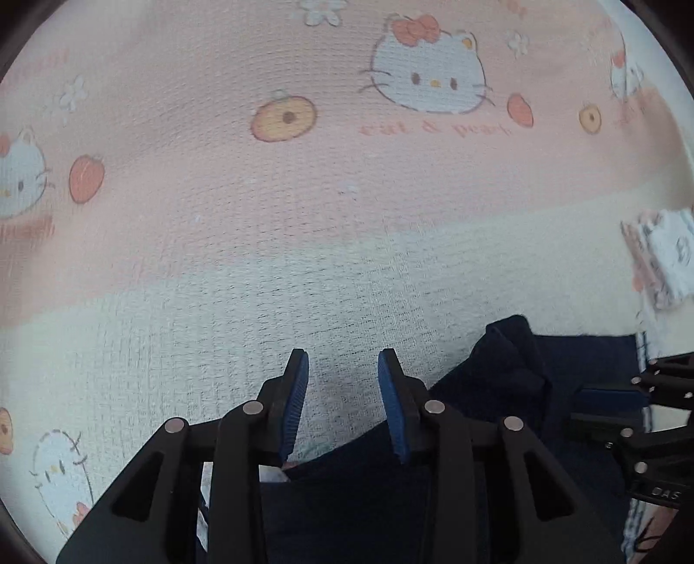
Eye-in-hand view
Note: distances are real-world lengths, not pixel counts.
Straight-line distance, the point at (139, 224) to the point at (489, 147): 36 centimeters.
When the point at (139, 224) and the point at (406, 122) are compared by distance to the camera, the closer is the point at (139, 224).
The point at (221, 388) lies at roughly 12 centimeters from the camera.
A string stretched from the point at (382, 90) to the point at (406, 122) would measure 5 centimeters.
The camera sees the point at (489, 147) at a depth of 24 centimeters.
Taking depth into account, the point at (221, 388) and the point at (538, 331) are 19 centimeters apart.
